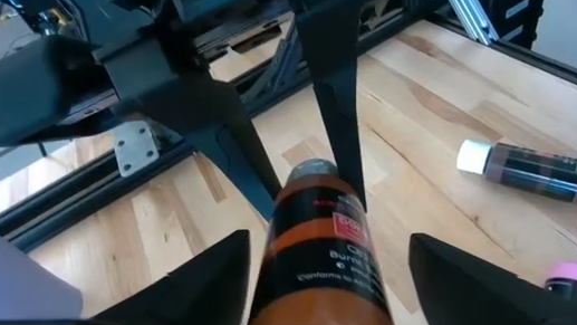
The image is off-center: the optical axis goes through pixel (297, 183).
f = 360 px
[request] Find x, y, z, in inches, such that the small brown bottle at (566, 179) is at the fingertip point plus (x, y, z) along the camera axes x right, y down, z forward.
[reply] [7.5, -0.9, 6.2]
